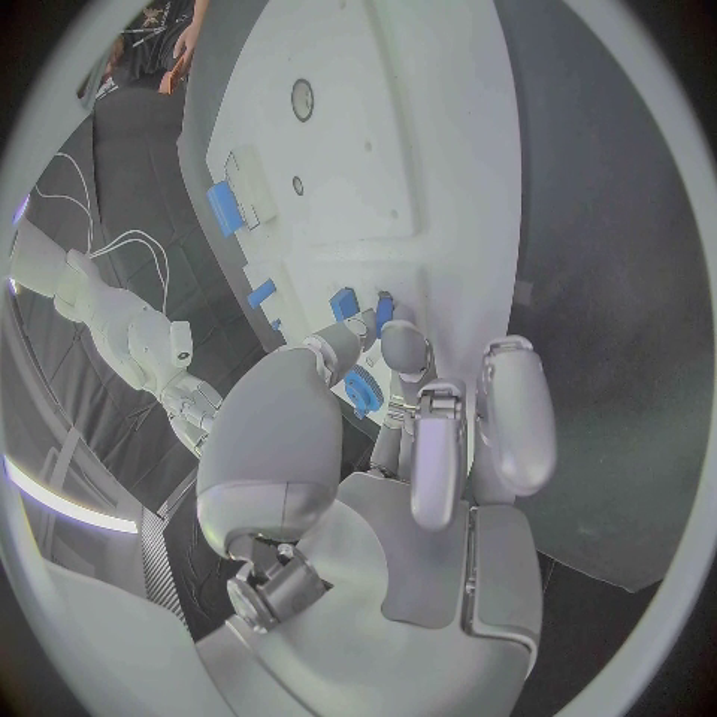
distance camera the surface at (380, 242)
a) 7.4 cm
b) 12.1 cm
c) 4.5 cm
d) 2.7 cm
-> b) 12.1 cm
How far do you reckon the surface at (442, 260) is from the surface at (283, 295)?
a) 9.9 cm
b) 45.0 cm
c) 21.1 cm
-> c) 21.1 cm
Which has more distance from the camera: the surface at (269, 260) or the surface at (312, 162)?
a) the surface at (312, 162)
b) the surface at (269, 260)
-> b) the surface at (269, 260)
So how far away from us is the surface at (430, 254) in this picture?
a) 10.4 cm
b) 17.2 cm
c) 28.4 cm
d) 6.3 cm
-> a) 10.4 cm
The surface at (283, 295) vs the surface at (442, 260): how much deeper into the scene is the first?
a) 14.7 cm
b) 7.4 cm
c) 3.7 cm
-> a) 14.7 cm
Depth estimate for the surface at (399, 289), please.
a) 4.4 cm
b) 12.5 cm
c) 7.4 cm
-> b) 12.5 cm
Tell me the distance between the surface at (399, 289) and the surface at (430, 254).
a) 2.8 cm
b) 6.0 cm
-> a) 2.8 cm
